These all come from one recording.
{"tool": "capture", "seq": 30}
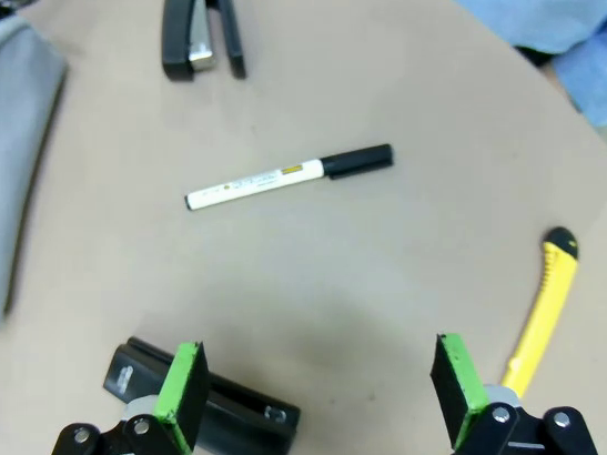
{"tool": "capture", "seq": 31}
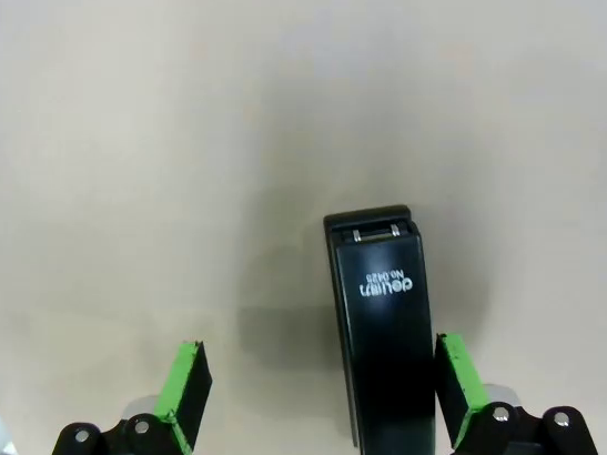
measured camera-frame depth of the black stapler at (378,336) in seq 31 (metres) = 0.122
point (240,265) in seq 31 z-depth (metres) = 0.158
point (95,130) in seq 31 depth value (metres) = 0.143
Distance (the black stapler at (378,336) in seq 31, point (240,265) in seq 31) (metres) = 0.064
